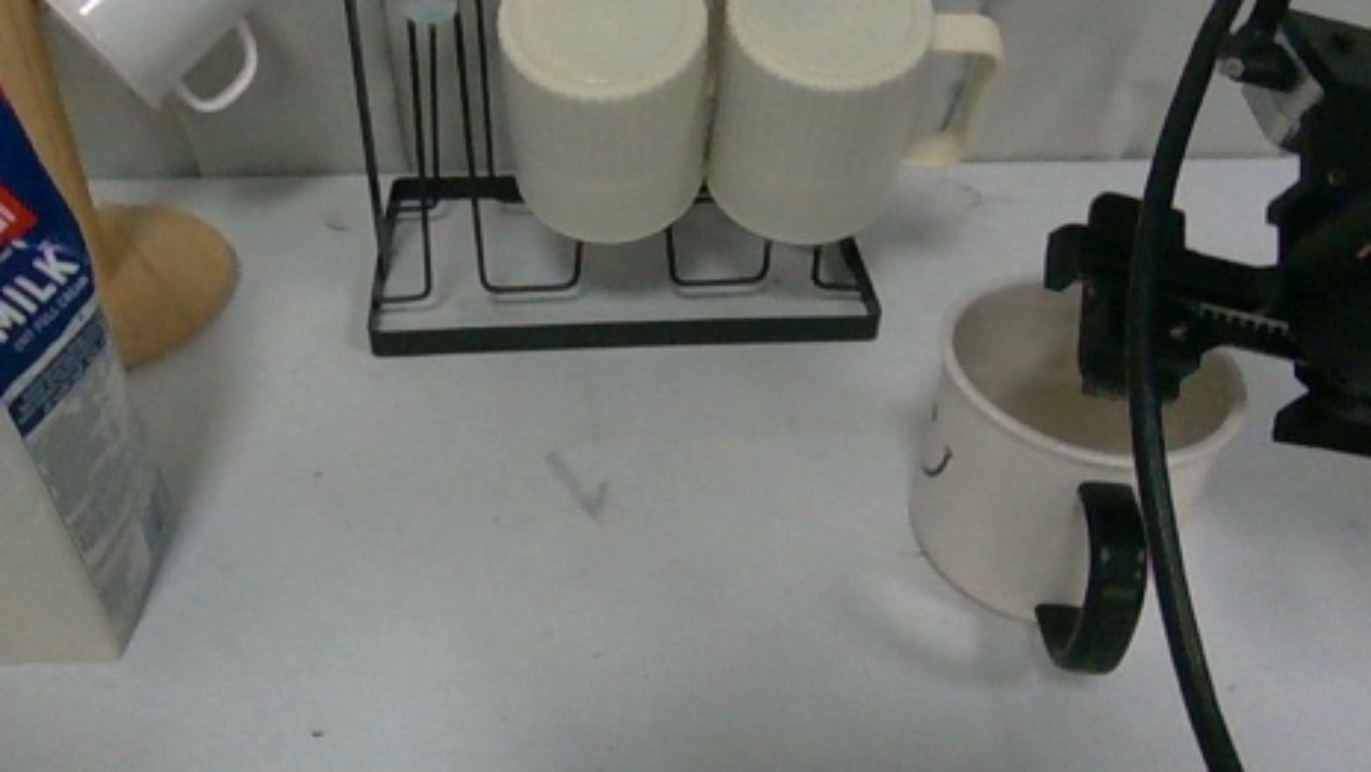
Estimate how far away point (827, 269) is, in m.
0.539
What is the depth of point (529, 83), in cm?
41.1
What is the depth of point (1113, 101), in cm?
59.8
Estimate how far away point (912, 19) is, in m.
0.421
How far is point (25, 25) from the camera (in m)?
0.450
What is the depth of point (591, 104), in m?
0.408
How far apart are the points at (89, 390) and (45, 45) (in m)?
0.179
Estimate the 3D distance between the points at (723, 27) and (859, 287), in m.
0.168
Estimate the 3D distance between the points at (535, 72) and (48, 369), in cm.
18.6
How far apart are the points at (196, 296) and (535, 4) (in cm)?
22.3
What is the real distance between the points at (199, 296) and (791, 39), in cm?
29.1
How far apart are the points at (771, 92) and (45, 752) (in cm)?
32.4
